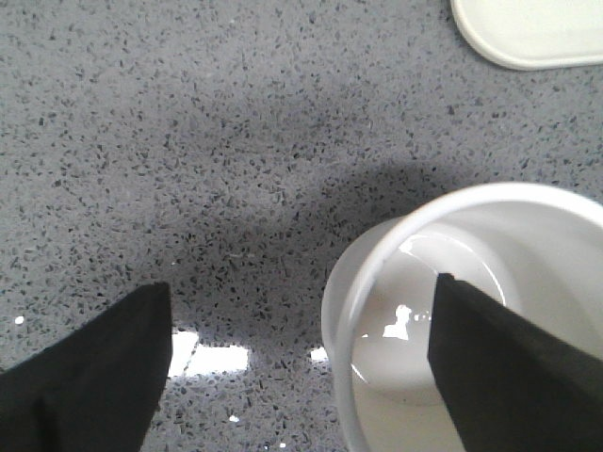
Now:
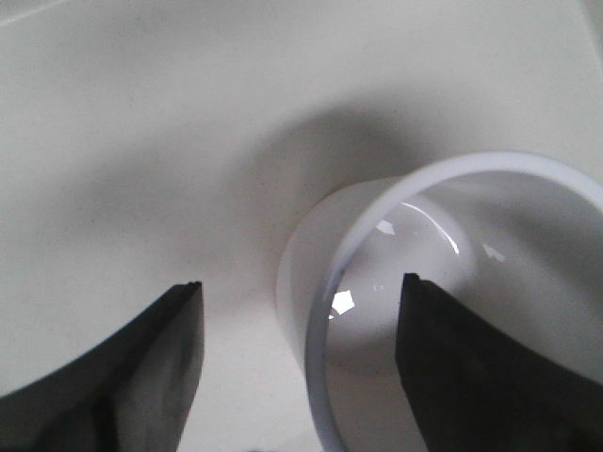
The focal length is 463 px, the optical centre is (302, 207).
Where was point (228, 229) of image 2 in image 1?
out of view
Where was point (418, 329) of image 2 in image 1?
on the gripper
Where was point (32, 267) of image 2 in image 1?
out of view
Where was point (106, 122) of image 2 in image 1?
out of view
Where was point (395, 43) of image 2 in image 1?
out of view
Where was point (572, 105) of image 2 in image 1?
out of view
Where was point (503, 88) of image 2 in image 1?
out of view
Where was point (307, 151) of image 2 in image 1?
out of view
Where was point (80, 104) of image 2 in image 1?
out of view
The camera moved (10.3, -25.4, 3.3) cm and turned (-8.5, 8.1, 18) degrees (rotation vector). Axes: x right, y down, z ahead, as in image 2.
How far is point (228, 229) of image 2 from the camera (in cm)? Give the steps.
In image 1: out of view, so can't triangulate
Depth by eye ~ 17.7 cm
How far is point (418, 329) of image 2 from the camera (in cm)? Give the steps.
In image 1: it moves with the camera, so can't triangulate
Depth by eye ~ 10.3 cm
